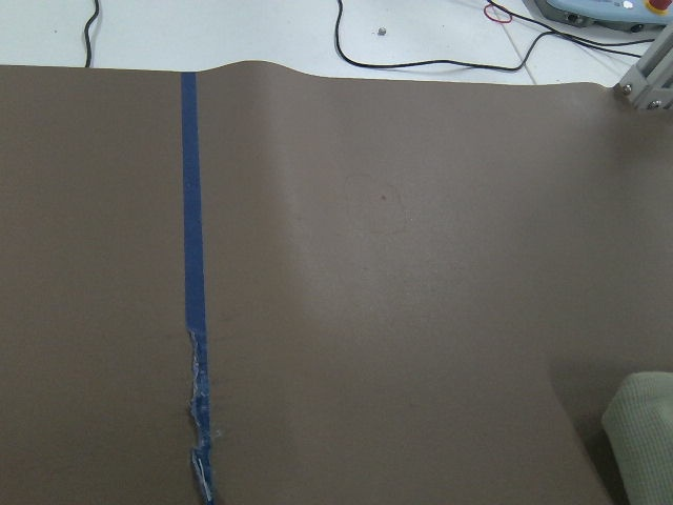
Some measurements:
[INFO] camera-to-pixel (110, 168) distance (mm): 292
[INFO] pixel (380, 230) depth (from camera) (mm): 305
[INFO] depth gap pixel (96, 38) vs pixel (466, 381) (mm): 239
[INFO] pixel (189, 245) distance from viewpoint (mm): 275
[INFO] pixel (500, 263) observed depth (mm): 310
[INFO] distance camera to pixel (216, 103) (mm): 337
